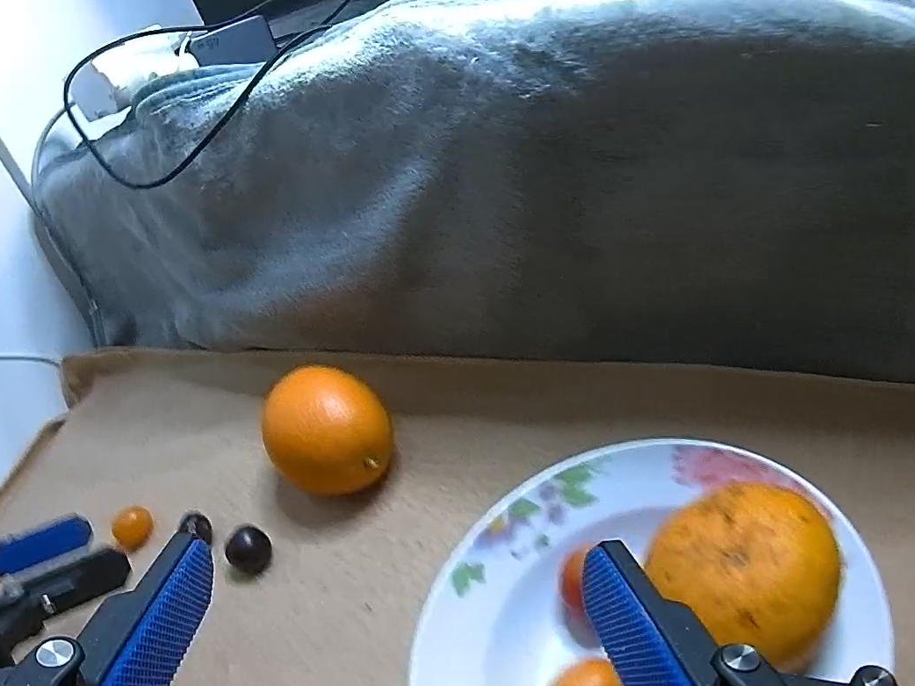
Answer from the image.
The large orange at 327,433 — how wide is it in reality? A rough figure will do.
7 centimeters
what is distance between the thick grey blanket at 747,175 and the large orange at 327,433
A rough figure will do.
22 centimeters
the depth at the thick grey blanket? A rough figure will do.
16 centimeters
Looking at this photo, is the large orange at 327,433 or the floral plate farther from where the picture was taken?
the large orange
